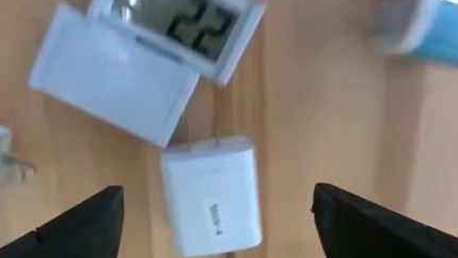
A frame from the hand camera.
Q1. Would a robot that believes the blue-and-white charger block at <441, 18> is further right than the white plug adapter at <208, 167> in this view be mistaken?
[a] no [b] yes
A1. [a]

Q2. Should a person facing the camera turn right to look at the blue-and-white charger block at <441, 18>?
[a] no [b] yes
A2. [a]

